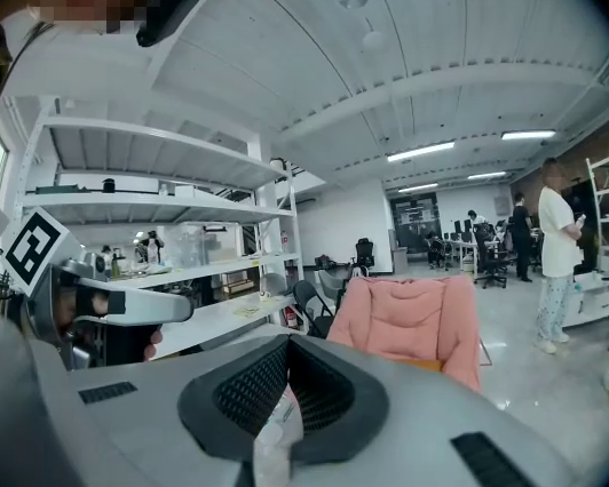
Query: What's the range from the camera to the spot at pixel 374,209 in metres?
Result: About 4.82 meters from the camera.
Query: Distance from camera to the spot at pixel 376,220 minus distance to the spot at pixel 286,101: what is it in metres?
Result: Estimated 2.98 meters.
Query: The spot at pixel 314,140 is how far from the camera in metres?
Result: Roughly 2.82 meters from the viewpoint.
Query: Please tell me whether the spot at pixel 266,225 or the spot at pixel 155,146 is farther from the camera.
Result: The spot at pixel 266,225, it's more distant.
